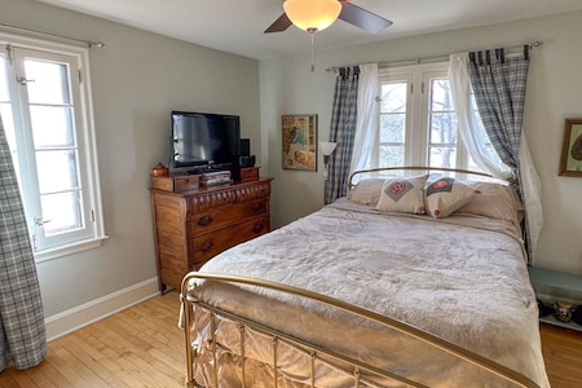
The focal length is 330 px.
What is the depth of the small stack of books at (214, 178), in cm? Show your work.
Endpoints: (199, 180), (231, 176)
Real span: about 31.6 cm
Span in pixels = sqrt((231 - 199)^2 + (180 - 176)^2) = 32 px
Depth = focal length * real span / span in pixels = 330 * 31.6 / 32 = 325.9 cm
